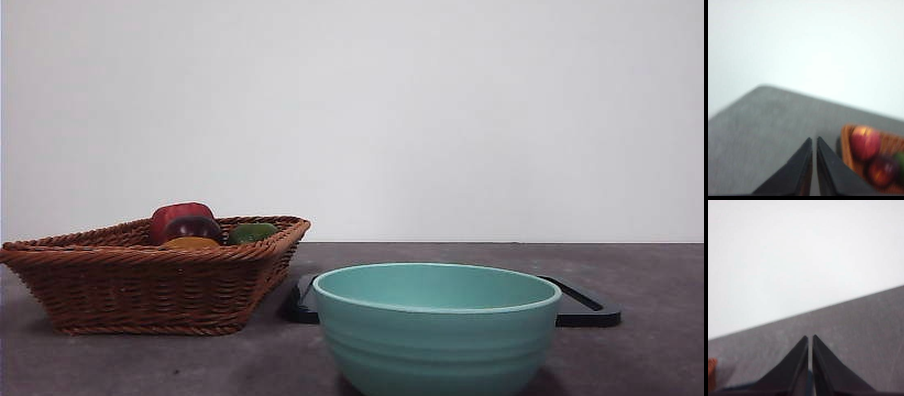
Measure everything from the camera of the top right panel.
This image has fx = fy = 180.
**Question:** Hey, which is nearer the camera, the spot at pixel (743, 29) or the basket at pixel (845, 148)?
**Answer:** the basket at pixel (845, 148)

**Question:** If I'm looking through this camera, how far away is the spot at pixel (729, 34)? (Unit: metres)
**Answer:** 0.723 metres

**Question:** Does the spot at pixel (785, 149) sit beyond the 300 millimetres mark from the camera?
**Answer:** yes

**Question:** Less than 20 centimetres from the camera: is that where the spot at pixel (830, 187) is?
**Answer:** yes

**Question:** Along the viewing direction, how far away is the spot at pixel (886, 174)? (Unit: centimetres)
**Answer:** 34.8 centimetres

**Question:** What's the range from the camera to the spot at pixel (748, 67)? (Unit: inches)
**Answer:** 30.1 inches

